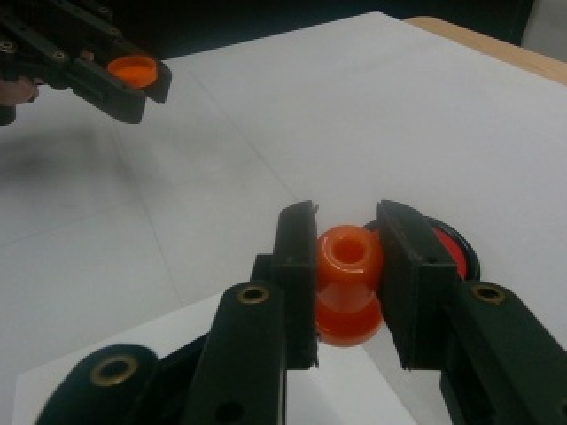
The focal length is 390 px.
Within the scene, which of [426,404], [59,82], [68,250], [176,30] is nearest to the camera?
[426,404]

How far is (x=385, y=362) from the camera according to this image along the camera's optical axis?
173 mm

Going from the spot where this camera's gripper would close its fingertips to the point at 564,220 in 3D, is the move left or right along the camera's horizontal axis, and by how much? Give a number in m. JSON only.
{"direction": "right", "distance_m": 0.156}

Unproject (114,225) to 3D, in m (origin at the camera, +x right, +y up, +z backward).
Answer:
(-0.110, -0.009, -0.260)

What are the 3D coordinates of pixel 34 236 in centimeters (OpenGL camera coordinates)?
(-15.9, -1.5, -25.9)

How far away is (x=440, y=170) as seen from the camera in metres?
0.27

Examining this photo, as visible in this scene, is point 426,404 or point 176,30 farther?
point 176,30

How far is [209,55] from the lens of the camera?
460mm

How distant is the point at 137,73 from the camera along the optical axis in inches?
9.09

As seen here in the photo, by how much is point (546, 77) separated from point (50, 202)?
0.48m

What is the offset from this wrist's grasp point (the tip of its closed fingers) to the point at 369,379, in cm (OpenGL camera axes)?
(2.1, -6.8, -5.7)

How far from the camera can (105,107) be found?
224 mm

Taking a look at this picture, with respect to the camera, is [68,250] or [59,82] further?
[68,250]

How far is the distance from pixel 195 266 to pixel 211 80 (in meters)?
0.25

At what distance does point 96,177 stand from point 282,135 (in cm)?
14.7

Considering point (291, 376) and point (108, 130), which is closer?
point (291, 376)

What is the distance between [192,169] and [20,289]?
131 millimetres

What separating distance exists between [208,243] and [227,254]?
16 millimetres

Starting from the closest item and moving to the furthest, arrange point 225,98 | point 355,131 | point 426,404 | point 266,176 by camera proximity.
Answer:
point 426,404, point 266,176, point 355,131, point 225,98

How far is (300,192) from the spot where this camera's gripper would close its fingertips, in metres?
0.16

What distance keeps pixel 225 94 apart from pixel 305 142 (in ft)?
0.40

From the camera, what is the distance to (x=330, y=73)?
0.40 metres

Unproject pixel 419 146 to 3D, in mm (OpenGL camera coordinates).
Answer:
(106, 52, -295)

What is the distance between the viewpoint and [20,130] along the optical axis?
36.3 centimetres

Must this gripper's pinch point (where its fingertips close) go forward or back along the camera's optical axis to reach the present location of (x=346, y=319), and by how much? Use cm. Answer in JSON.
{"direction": "back", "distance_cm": 2.1}

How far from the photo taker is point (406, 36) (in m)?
0.46

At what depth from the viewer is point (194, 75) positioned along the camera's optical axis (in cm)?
42.3
